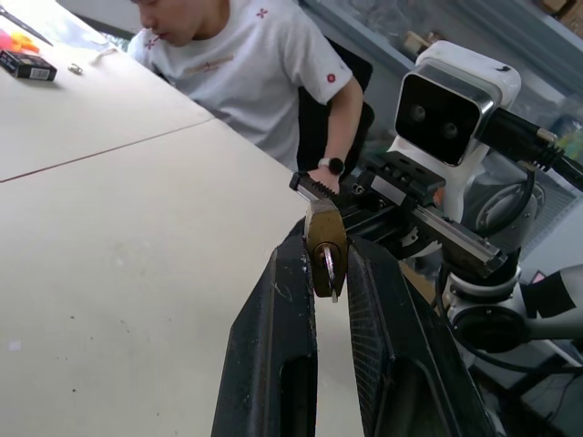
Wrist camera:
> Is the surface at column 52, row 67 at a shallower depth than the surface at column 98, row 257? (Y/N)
N.
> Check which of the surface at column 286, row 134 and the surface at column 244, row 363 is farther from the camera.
The surface at column 286, row 134.
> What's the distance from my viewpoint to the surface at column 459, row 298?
31.7 cm.
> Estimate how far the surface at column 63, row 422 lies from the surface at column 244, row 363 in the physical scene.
15.1 cm.
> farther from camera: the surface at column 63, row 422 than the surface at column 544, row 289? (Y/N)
N.
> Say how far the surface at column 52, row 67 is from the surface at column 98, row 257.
28.2 cm.
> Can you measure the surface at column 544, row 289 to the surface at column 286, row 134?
68.0 cm.
